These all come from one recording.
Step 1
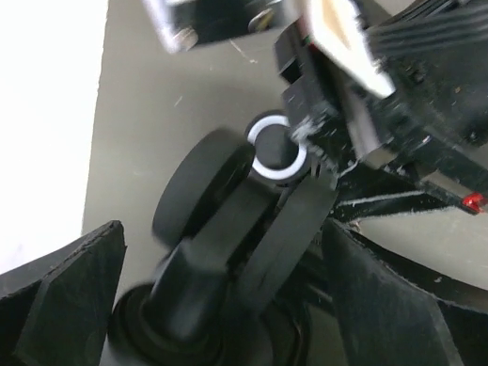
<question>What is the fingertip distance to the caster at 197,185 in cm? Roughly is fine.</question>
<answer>roughly 2 centimeters</answer>
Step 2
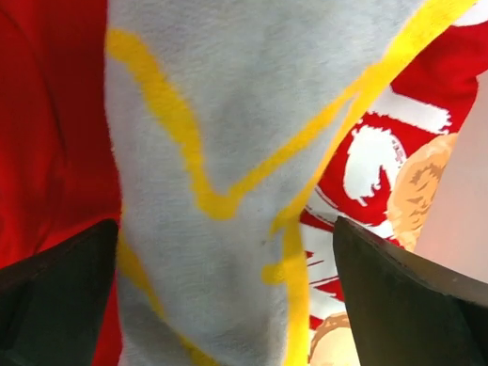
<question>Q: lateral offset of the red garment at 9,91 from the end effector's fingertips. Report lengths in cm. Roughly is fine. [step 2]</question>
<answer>Best guess: 7 centimeters to the left.</answer>
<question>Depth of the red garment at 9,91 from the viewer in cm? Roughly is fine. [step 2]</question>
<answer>About 12 centimeters from the camera.</answer>
